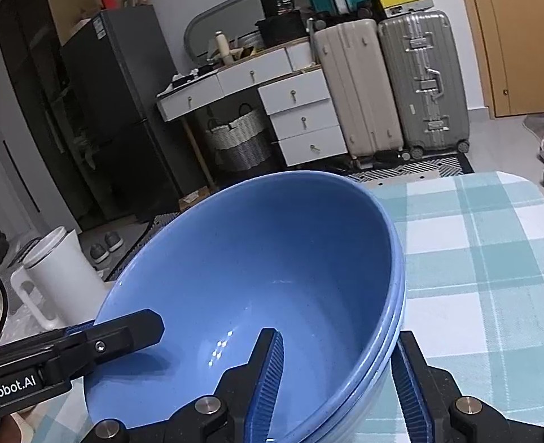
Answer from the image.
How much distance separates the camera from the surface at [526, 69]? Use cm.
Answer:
175
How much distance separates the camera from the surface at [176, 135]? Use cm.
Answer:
241
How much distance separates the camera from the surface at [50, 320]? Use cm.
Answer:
75
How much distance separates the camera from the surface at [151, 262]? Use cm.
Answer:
22
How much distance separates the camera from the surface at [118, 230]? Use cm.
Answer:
275
